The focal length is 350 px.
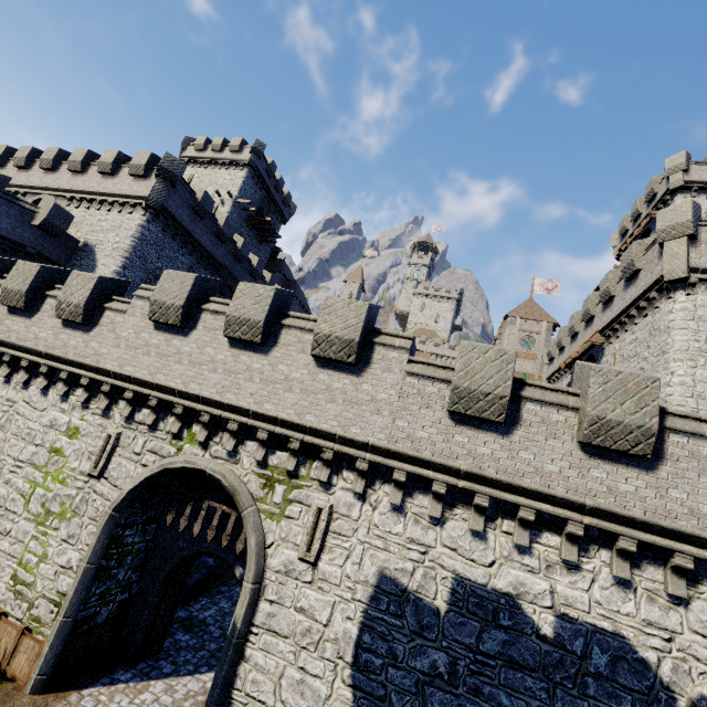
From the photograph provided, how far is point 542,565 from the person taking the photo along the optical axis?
26.4ft

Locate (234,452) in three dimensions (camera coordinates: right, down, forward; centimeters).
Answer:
(-350, 292, 1043)

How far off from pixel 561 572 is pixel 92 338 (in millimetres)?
15544

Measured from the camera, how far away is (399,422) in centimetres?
927

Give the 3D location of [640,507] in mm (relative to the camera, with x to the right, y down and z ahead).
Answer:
(6177, 3321, 7617)

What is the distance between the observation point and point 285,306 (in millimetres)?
11594

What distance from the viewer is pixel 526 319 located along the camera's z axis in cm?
5016

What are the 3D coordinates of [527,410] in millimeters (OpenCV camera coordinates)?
(4295, 1404, 8727)

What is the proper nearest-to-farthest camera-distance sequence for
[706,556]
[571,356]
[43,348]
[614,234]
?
1. [706,556]
2. [43,348]
3. [571,356]
4. [614,234]

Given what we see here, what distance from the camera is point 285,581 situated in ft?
29.5

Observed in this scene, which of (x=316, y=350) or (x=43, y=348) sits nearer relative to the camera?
(x=316, y=350)

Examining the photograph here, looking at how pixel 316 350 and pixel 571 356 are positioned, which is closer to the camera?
pixel 316 350

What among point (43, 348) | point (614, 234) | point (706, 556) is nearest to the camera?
point (706, 556)

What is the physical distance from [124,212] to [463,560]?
28.3 meters

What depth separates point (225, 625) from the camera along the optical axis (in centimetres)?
1458

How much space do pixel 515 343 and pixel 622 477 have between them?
147ft

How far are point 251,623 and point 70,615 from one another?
5.31 metres

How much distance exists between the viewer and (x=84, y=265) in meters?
23.3

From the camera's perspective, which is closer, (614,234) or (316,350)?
(316,350)

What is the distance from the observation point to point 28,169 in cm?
2780

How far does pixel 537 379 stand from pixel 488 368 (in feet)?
145

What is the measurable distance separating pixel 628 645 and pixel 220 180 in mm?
47808

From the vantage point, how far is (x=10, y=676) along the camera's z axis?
948cm
